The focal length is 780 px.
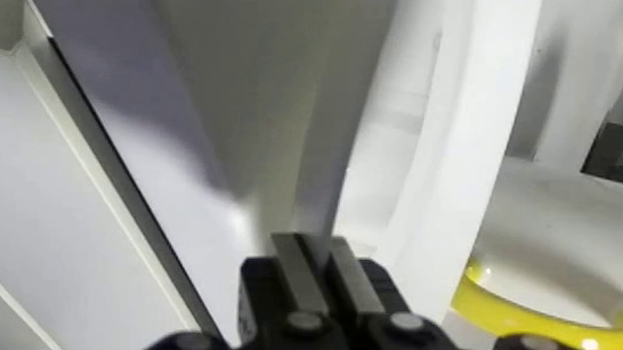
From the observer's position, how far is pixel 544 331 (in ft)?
1.046

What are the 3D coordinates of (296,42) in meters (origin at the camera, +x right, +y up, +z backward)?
(-0.004, 0.033, -0.198)

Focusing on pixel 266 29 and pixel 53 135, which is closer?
pixel 266 29

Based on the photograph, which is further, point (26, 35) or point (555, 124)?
point (555, 124)

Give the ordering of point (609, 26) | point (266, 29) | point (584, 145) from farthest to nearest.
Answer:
point (584, 145), point (609, 26), point (266, 29)

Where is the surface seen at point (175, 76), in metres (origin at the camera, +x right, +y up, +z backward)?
(-0.028, 0.020, -0.159)

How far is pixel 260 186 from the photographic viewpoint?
204 mm

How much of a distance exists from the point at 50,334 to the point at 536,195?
317 millimetres

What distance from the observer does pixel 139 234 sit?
0.834 feet

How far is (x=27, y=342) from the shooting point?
0.587 meters

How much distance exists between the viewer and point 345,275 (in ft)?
0.500

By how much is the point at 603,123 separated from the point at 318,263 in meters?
0.644

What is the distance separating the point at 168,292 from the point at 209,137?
12.7 cm

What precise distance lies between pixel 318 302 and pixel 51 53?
10.8 cm

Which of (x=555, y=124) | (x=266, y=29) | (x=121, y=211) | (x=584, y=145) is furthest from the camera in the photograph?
(x=584, y=145)

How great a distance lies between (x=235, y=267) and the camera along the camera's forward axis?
0.726ft

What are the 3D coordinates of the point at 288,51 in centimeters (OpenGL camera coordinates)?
(-0.6, 3.0, -19.6)

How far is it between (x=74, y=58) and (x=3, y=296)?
1.168ft

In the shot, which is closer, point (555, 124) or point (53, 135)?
point (53, 135)

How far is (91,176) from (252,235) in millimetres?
58

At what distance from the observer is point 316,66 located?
21.2 cm

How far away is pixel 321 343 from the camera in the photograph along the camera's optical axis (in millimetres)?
123

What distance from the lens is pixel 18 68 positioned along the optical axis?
19.6 cm
